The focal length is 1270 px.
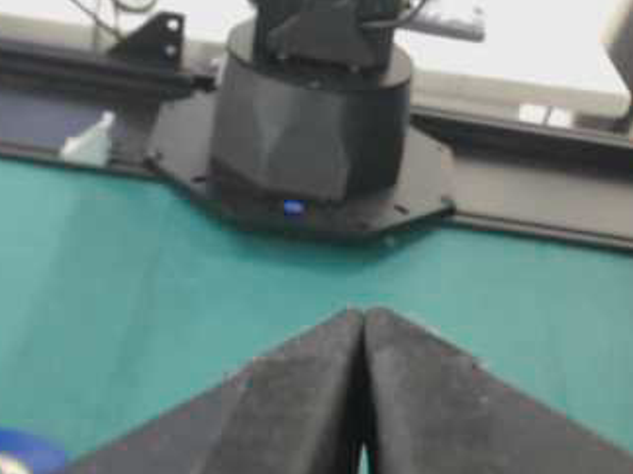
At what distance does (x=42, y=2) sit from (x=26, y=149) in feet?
1.293

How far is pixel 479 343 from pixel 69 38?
0.585 metres

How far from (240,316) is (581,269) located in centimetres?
24.7

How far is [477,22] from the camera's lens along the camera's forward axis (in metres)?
1.390

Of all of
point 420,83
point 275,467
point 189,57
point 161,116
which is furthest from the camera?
point 420,83

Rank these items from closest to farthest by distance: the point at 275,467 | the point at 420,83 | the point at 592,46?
1. the point at 275,467
2. the point at 420,83
3. the point at 592,46

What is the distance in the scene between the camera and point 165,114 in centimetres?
87.3

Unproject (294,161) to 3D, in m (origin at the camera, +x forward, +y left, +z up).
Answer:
(0.787, 0.013, 0.046)

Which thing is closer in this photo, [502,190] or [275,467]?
[275,467]

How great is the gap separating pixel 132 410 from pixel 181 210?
0.700 ft

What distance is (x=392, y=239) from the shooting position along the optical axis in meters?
0.813

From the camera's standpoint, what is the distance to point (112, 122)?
892mm

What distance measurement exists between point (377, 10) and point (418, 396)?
0.651 metres

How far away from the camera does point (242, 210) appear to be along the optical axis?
30.39 inches

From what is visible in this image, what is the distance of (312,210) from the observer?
0.786 meters

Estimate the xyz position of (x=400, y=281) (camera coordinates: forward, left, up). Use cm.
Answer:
(77.1, -5.1, -2.7)

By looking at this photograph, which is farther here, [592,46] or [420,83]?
[592,46]

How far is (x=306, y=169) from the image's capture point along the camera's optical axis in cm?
78.9

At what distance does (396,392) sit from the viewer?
12.0 cm

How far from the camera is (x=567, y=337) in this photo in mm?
744

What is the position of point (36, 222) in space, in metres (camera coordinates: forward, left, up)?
(0.759, 0.165, 0.008)

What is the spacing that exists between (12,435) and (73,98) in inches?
16.19

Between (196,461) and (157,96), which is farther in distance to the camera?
(157,96)
